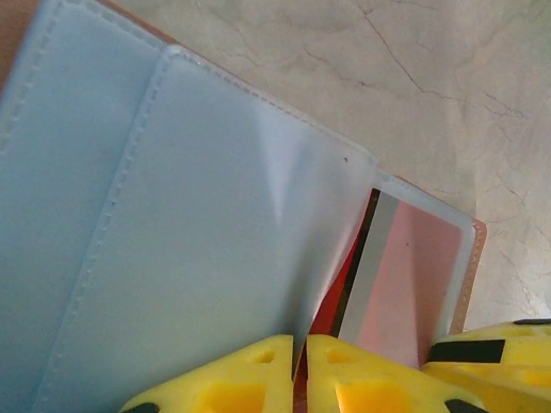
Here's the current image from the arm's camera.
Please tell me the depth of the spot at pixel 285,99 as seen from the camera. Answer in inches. Roughly 3.6 in.
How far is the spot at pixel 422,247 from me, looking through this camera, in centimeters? Around 11.5 cm.
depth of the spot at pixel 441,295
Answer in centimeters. Maybe 12.7 cm.
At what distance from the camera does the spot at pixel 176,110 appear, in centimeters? That's 6.9 cm.
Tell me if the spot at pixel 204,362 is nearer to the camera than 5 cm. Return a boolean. False
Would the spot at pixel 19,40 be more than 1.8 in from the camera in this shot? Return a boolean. True
